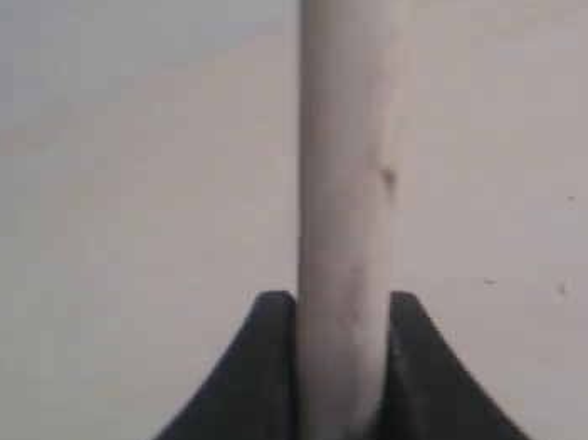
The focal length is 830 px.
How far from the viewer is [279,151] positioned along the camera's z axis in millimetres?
446

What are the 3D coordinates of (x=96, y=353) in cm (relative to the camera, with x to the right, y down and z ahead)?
(-9.3, 6.2, 40.9)

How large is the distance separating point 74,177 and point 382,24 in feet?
1.673

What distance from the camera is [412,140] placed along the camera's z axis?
15.35 inches

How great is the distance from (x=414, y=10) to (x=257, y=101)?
0.355ft

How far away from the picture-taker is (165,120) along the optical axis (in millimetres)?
549

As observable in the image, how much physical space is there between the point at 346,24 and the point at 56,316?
40.3 cm

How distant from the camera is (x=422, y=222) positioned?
0.348m

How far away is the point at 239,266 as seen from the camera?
1.295 ft

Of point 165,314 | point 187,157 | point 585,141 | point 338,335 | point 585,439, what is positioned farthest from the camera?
point 187,157

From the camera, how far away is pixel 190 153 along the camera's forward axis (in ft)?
1.634

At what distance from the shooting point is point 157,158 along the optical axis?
20.28 inches

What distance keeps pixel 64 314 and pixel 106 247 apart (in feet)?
0.145

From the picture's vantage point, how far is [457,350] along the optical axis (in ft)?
0.965

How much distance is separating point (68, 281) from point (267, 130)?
137 millimetres

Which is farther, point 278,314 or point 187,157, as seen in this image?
point 187,157

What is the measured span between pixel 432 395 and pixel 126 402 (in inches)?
11.79

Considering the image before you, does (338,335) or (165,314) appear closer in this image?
(338,335)

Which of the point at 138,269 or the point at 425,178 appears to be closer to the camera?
the point at 425,178

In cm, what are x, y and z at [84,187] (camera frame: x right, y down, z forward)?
(-13.4, -2.2, 54.1)

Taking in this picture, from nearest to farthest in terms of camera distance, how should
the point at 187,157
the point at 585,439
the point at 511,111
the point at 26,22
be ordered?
the point at 585,439 → the point at 511,111 → the point at 187,157 → the point at 26,22

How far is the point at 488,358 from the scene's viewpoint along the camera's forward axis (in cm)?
28.5

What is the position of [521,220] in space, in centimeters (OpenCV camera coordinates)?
(8.8, 0.0, 31.8)
